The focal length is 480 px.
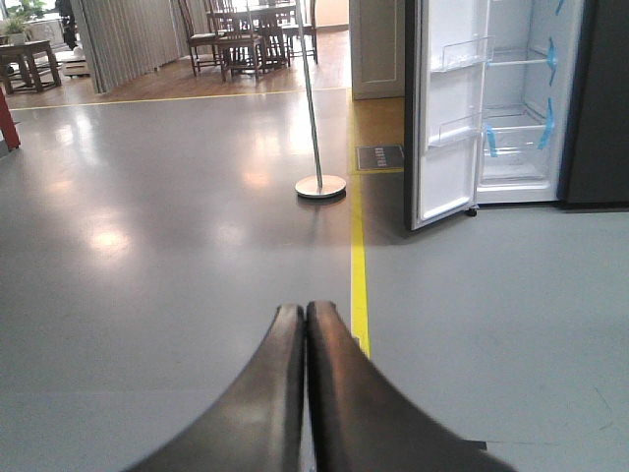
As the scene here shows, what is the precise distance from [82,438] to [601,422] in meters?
1.26

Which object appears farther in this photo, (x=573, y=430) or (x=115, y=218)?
(x=115, y=218)

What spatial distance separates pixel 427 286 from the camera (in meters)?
1.73

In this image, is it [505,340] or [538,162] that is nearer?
[505,340]

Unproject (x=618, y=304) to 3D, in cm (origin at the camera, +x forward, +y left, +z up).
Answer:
(151.0, -97.7, -27.4)

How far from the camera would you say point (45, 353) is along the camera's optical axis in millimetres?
1568

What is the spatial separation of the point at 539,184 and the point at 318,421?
2327mm

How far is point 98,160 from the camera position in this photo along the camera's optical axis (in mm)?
3442

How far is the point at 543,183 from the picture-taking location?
2.15 m

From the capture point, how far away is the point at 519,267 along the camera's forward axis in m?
1.79

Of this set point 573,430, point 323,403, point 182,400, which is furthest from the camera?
point 182,400

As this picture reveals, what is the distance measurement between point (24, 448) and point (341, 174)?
2090mm

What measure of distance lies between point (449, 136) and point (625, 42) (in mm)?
712

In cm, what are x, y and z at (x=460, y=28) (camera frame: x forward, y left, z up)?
(173.4, -56.1, 66.6)

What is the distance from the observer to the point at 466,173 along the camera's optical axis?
199.7 cm

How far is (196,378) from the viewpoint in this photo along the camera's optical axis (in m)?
1.44

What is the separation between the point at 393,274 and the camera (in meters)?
1.82

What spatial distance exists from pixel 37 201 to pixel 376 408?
3.16m

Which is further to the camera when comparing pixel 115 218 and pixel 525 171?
pixel 115 218

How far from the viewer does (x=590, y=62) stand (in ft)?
6.01

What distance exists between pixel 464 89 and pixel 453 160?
0.27 meters

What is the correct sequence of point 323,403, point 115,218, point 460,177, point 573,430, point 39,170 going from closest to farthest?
point 323,403 → point 573,430 → point 460,177 → point 115,218 → point 39,170

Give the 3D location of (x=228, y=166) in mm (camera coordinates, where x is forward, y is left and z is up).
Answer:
(3050, 464, 307)
